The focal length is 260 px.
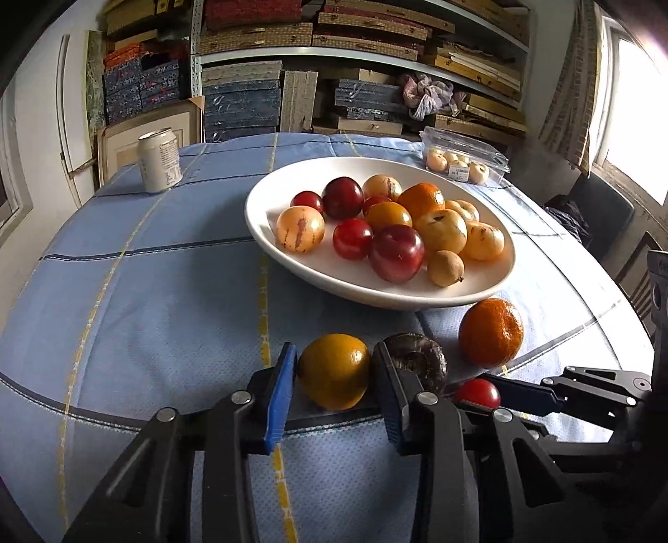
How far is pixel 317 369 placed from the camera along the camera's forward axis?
111 mm

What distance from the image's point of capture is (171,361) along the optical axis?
0.132 metres

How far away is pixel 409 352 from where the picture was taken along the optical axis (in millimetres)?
128

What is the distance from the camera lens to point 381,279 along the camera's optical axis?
0.606 feet

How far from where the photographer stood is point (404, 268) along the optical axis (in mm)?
163

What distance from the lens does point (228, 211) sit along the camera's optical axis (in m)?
0.257

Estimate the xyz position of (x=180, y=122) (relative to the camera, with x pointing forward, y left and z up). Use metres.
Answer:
(0.859, 0.723, 0.754)

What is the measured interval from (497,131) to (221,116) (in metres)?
1.519

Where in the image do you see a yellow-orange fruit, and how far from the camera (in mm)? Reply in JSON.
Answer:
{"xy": [334, 372], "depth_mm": 109}

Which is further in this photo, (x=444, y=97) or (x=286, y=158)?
(x=444, y=97)

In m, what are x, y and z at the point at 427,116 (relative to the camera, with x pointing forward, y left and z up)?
(1.060, -0.474, 0.868)

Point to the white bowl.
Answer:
(268, 226)

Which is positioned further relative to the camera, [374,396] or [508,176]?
[508,176]

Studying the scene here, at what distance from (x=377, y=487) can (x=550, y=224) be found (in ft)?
1.643

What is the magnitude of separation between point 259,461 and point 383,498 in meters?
0.064

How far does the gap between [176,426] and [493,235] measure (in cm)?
23.8

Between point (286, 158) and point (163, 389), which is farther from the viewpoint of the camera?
point (286, 158)

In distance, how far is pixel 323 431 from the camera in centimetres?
11.7

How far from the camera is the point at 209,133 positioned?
1.027 meters
